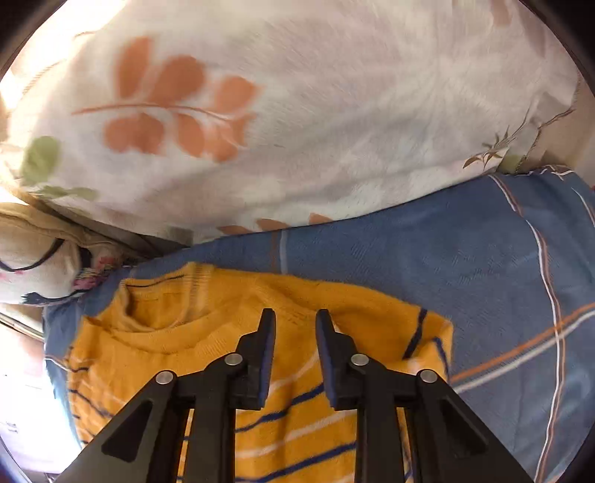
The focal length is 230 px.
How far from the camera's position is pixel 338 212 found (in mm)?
201

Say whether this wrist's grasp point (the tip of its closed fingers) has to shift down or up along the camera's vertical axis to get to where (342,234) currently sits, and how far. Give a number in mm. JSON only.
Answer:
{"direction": "up", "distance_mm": 55}

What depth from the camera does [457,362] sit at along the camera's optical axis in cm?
12.5

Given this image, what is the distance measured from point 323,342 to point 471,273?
0.143m

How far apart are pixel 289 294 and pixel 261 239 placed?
0.073 metres

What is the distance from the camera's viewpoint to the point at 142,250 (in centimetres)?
30.5

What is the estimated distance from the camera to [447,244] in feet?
0.530

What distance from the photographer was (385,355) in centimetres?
12.8

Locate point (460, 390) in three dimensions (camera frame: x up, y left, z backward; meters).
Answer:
(-0.101, -0.125, -0.114)

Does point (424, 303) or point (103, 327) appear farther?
point (103, 327)

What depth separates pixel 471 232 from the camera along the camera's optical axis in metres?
0.156

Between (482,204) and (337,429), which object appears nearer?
(337,429)

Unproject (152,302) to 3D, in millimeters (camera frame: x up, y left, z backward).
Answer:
(-53, 159, -216)

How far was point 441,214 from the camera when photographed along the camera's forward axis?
0.173 m

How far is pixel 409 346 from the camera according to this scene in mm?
125

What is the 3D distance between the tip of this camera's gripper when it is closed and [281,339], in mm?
31

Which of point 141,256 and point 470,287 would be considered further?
point 141,256

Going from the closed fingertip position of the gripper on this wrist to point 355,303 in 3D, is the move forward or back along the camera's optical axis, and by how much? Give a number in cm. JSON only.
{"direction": "forward", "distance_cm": 2.4}

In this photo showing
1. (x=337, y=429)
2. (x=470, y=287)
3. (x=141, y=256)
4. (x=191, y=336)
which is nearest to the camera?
(x=337, y=429)

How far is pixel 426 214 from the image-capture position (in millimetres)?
178

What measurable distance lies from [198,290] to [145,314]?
9.0 cm

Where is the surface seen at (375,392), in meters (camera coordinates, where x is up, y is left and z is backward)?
(-0.045, -0.027, -0.062)

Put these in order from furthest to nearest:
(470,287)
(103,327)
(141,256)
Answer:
(141,256), (103,327), (470,287)

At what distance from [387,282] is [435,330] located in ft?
0.186

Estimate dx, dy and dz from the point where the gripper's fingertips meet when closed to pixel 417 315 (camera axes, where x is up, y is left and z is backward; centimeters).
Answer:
(-0.4, -8.2, -0.6)

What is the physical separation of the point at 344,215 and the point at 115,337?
0.982 feet

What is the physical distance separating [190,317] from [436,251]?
22.2 cm
